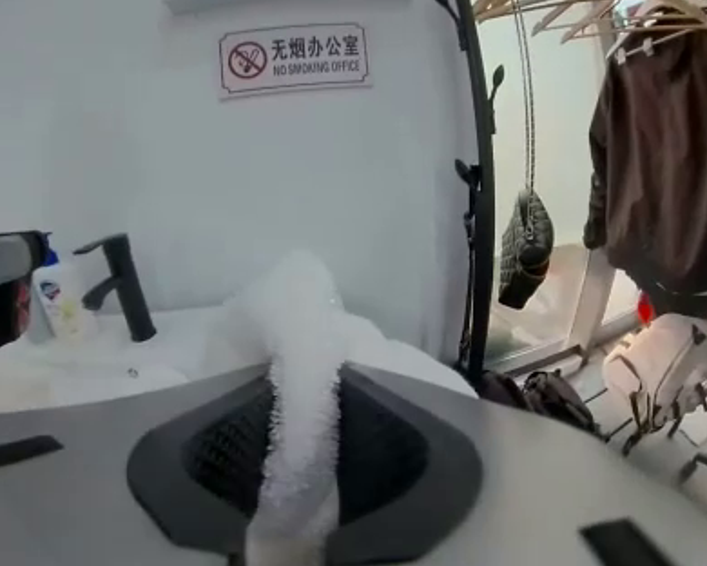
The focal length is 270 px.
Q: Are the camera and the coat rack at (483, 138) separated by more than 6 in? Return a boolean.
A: true
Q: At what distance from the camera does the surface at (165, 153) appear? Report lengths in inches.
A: Roughly 14.2 in.
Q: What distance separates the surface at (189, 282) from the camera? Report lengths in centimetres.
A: Roughly 45.6 cm from the viewpoint.
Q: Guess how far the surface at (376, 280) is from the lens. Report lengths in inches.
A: Somewhere near 20.3 in.
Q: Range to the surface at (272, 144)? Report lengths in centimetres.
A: That's 39.2 cm.
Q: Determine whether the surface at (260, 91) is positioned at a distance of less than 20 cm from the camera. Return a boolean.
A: false
